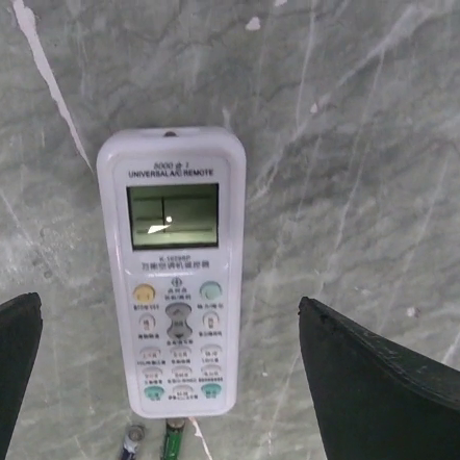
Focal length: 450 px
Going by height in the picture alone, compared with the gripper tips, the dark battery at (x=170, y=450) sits lower.
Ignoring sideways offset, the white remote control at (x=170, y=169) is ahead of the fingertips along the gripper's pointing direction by 0.03 m.
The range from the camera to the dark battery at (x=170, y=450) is 0.24 m.
